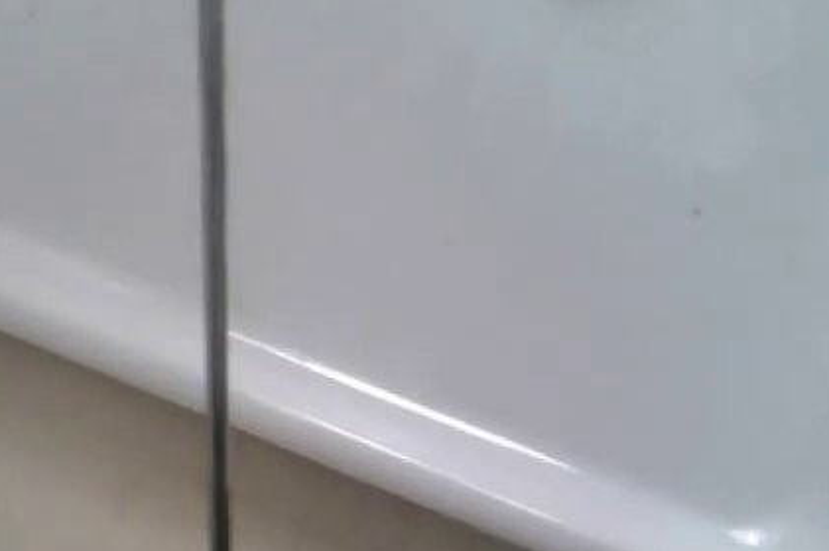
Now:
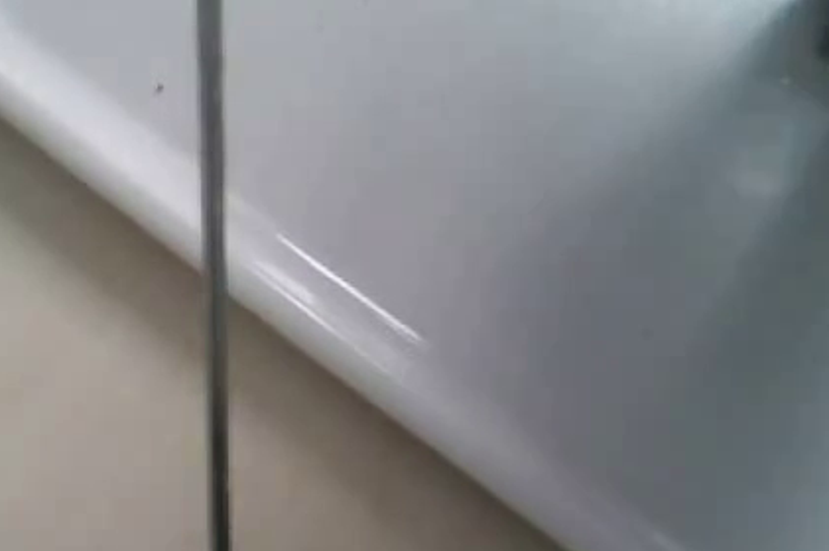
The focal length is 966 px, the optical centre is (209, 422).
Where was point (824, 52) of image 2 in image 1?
out of view
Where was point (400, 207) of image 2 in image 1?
[160, 184]
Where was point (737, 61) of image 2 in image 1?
out of view
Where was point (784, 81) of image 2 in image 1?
out of view
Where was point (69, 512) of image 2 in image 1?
out of view
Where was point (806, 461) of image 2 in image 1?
[652, 329]
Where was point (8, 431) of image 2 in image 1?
out of view
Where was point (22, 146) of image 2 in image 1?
out of view
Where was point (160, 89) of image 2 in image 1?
out of view
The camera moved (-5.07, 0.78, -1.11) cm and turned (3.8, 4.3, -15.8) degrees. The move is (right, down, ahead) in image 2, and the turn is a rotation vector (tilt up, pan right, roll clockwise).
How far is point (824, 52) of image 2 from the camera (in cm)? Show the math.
In image 1: out of view, so can't triangulate
Estimated depth: about 20.7 cm
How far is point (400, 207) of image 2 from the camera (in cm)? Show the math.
In image 1: (160, 184)
Lens distortion: small
Corrected for the turn = (160, 184) rotated by (-3.8, -4.3, 15.8) degrees = (147, 235)
Parallax in x = 147 - 400 = -253 px
Pixels from centre = 147 - 209 = -62 px
Depth = (focal length * move right - pixels from centre * move ahead) / parallax = (966 * (-5.07) - (-62) * (-1.11)) / (-253) = (-4897.62 - 68.82) / (-253) = -4966.44 / (-253) = 19.6 cm
